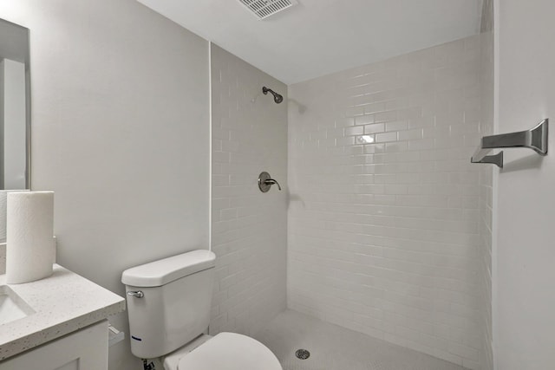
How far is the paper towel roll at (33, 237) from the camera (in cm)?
86.0
